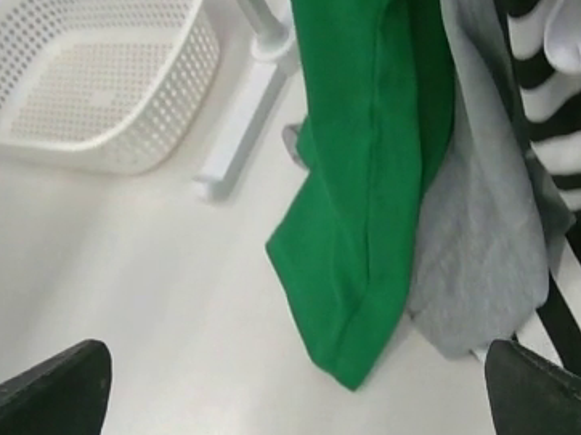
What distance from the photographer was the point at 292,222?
53.7 cm

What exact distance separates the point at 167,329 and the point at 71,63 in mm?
437

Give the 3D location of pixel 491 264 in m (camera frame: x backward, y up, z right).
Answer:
(-0.426, -0.032, 0.138)

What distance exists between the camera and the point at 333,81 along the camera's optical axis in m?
0.381

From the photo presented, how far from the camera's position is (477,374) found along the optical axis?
1.424 feet

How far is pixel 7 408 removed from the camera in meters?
0.097

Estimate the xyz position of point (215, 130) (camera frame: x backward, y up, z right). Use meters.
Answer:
(-0.669, 0.090, -0.077)

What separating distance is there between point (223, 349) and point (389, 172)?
0.718ft

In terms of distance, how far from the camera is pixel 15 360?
2.053ft

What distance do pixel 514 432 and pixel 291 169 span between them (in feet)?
1.593

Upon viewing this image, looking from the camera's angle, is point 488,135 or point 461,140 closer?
point 488,135

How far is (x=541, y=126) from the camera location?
0.916 ft

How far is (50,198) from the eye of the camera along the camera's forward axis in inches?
28.67

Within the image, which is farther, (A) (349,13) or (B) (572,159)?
(A) (349,13)

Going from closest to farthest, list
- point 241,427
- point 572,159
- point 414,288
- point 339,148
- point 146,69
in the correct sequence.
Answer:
point 572,159, point 339,148, point 414,288, point 241,427, point 146,69

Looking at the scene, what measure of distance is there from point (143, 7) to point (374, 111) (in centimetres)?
47.1

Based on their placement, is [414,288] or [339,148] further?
[414,288]

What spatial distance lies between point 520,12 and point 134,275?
471mm

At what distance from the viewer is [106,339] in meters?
0.591

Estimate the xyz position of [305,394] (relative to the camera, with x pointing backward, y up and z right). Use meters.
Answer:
(-0.481, -0.137, 0.012)

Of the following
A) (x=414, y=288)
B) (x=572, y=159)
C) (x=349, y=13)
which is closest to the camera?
(x=572, y=159)

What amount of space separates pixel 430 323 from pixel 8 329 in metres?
0.443

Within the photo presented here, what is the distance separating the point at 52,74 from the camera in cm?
84.1
